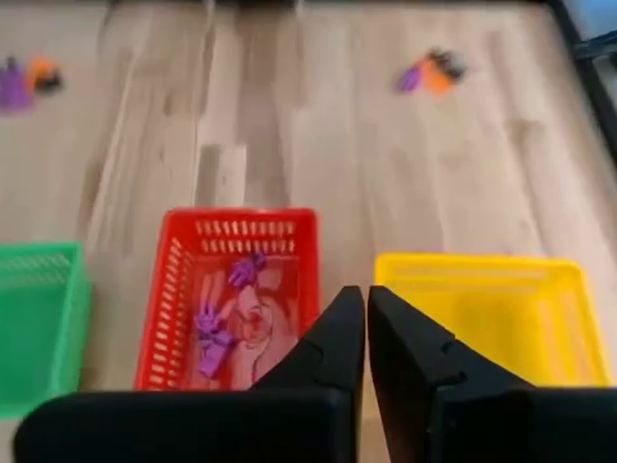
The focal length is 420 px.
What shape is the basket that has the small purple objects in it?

Rectangular

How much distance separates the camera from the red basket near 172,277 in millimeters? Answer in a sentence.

Seen from the camera, the red basket near 172,277 lies at a depth of 312 mm.

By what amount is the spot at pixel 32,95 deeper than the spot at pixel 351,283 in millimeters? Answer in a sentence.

The difference in camera distance, the spot at pixel 32,95 minus the spot at pixel 351,283, is 95 mm.

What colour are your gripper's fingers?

My gripper's fingers are black.

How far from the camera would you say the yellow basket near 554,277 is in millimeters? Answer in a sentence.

The distance between the lens and the yellow basket near 554,277 is 303 mm.

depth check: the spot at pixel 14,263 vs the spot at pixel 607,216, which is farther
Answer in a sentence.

Between the spot at pixel 14,263 and the spot at pixel 607,216, the greater distance from the camera belongs to the spot at pixel 607,216.

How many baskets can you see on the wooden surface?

You can see three baskets.

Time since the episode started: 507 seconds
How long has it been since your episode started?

It has been 507 seconds since the episode started.

